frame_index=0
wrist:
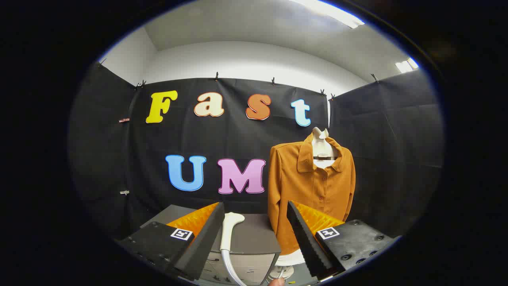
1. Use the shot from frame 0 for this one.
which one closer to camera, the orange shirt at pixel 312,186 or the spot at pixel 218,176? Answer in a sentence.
Pretty sure it's the orange shirt at pixel 312,186.
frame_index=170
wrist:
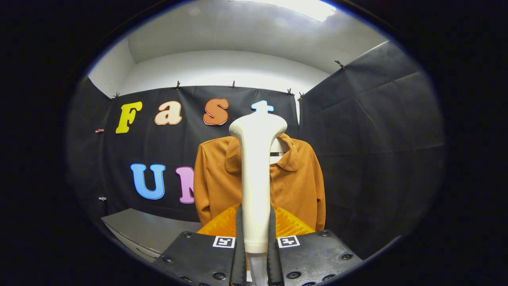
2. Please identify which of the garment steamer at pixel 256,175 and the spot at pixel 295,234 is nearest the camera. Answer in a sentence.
The spot at pixel 295,234 is closer to the camera.
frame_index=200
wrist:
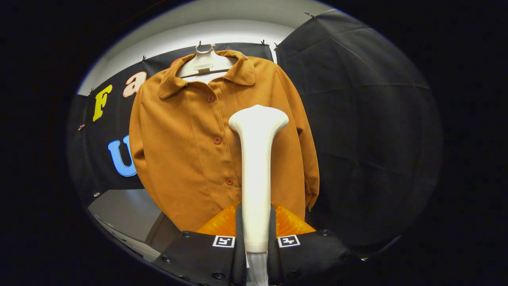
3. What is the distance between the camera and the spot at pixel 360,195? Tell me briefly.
44.3 centimetres or so.
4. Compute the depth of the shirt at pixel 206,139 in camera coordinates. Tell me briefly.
24.6 centimetres from the camera.
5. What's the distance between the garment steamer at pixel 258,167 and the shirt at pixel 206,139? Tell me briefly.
Around 15.7 centimetres, point to point.
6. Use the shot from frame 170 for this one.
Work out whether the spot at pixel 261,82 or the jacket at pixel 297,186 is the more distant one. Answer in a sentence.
I'd go with the spot at pixel 261,82.
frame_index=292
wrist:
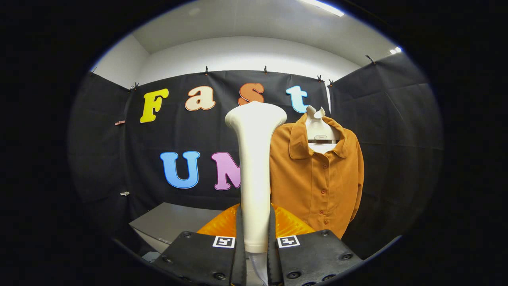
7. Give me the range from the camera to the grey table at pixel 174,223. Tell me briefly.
Somewhere near 36.0 centimetres.
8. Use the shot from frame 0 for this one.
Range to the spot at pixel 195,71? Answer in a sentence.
I'd say 88.9 centimetres.
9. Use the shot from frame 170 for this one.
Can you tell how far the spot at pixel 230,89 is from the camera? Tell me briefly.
About 102.4 centimetres from the camera.
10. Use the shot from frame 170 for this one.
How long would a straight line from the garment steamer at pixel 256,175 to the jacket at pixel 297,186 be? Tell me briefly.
Roughly 30.8 centimetres.
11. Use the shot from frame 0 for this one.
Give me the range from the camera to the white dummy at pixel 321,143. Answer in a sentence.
I'd estimate 48.1 centimetres.
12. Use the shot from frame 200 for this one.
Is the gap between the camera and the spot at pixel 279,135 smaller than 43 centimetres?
Yes.
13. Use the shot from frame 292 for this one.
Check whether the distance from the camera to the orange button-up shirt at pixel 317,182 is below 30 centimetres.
No.
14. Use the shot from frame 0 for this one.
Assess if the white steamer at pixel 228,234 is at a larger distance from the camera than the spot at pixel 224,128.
No.
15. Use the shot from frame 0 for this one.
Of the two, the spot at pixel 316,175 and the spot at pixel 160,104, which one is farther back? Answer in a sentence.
The spot at pixel 160,104 lies farther out.
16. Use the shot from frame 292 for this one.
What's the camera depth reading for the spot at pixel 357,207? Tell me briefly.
40.2 centimetres from the camera.
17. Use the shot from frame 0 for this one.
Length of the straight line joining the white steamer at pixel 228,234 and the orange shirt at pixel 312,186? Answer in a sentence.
The distance is about 36.8 centimetres.
